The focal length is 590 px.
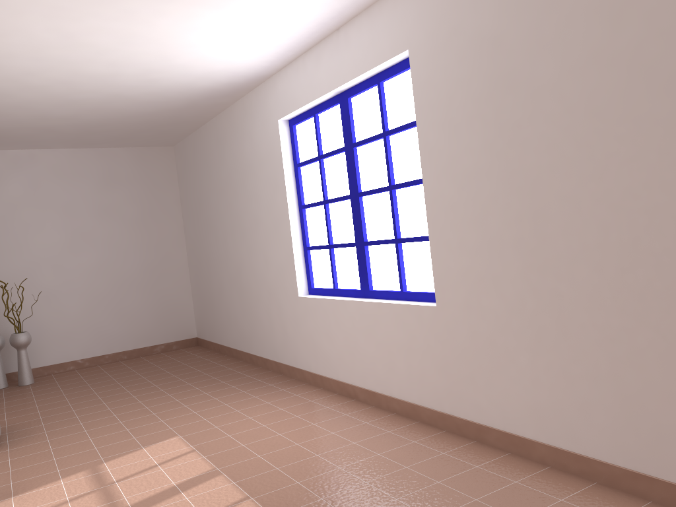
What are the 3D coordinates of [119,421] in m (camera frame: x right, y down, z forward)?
(-1.60, 1.23, 4.27)

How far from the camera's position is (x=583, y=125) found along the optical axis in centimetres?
235

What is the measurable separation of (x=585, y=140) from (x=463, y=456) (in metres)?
1.62

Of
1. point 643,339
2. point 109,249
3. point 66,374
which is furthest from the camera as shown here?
point 109,249

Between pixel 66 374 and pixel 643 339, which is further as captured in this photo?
pixel 66 374

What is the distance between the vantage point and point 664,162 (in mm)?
2094

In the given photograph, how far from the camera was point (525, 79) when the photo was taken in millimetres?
2577

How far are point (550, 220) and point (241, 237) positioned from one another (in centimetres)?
363

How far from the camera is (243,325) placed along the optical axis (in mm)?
5907

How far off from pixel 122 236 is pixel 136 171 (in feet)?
2.60

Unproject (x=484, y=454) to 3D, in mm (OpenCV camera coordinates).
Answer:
(731, 1000, 2912)

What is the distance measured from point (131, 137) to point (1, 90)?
2.18 metres

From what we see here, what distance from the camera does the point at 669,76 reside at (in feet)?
6.71

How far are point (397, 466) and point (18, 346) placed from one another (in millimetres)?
4720

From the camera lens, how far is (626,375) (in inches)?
91.4

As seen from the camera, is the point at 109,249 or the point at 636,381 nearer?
the point at 636,381

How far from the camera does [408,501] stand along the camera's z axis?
2506mm

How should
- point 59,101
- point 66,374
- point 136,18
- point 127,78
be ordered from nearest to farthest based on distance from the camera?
point 136,18 < point 127,78 < point 59,101 < point 66,374

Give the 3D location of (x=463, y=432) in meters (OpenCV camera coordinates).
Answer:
(0.68, 0.97, 3.18)

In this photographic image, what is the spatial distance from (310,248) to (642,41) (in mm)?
2979

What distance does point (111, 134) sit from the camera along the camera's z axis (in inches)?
243

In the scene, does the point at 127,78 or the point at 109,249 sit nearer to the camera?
the point at 127,78

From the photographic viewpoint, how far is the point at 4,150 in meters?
6.35
